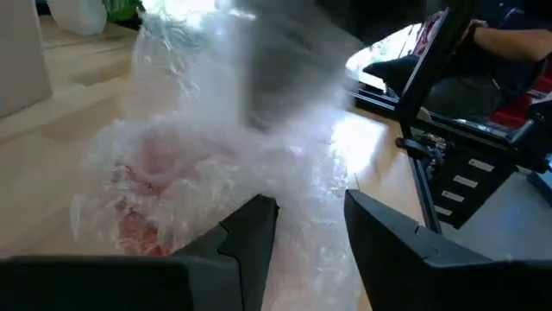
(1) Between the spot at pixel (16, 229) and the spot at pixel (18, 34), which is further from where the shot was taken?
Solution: spot at pixel (18, 34)
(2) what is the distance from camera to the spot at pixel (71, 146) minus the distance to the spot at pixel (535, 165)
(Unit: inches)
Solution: -10.3
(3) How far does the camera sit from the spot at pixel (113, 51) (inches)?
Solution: 17.6
